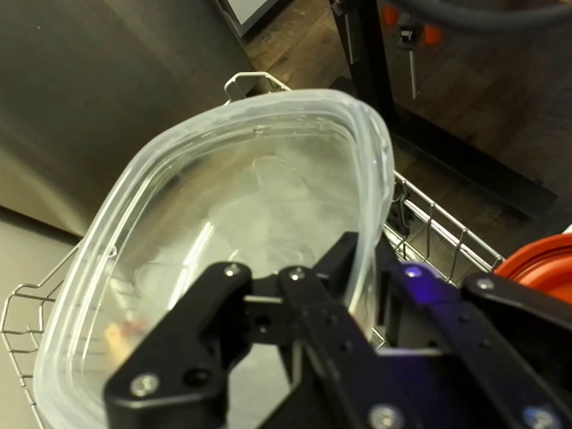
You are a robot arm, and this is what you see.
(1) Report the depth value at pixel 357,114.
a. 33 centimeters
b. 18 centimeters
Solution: b
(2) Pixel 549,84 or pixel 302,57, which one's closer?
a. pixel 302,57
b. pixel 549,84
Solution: b
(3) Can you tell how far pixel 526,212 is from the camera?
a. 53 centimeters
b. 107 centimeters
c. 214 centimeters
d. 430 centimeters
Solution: b
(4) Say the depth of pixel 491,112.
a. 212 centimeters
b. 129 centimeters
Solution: b
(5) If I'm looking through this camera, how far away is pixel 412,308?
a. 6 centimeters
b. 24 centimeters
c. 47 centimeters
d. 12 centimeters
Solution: d
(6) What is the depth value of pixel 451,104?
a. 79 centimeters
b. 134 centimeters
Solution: b
